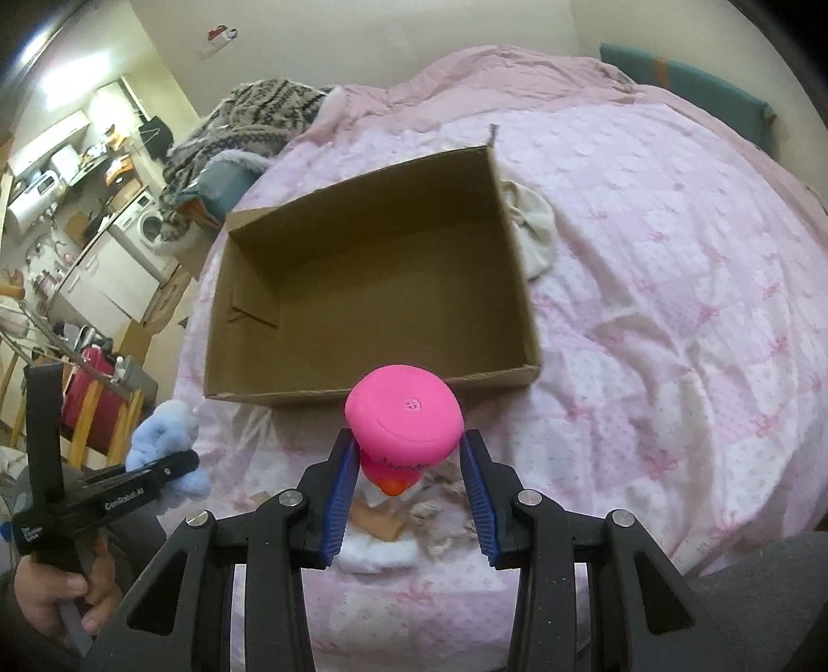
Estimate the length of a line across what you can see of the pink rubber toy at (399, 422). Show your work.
Actual size ≈ 4.1 cm
Edges: (363, 379), (434, 464)
Size in the image = √((434 − 363)² + (464 − 379)²) = 111 px
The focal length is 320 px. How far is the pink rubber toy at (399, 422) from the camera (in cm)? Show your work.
Distance from the camera = focal length × actual size ÷ size in the image = 320 × 4.1 ÷ 111 = 11.8 cm
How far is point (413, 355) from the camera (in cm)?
29.7
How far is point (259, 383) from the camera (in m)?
0.322
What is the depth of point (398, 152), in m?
0.670
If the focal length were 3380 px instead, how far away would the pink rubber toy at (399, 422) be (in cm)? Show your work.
Distance from the camera = focal length × actual size ÷ size in the image = 3380 × 4.1 ÷ 111 = 124.8 cm
